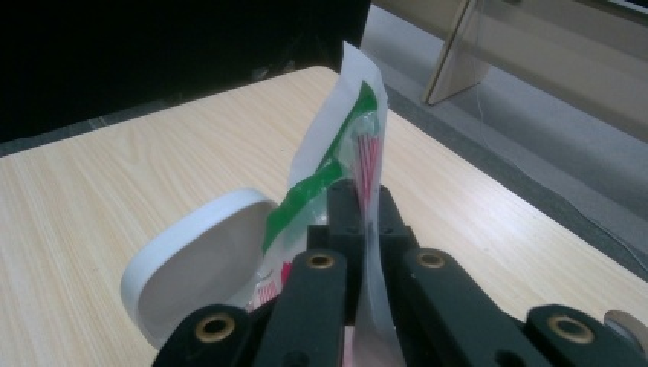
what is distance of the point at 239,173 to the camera Around 38.6 centimetres.
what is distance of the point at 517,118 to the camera Around 185.1 centimetres.
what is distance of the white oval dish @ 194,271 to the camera Around 13.3 centimetres.
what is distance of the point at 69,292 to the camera Around 27.2 centimetres.
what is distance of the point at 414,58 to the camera Around 212.9 centimetres.
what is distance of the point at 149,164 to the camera Around 37.7 centimetres.
